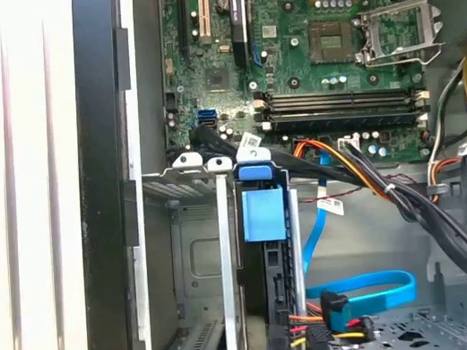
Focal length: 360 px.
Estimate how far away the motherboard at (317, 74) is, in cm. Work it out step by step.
Real size ~ 24.4 cm
Edge pixels: (164, 74), (423, 74)
Apparent size = 423 - 164 = 259 px
Depth = focal length * real size / apparent size = 360 * 24.4 / 259 = 33.9 cm
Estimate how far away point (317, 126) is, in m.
0.312
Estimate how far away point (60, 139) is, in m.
0.337
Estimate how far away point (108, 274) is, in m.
0.162
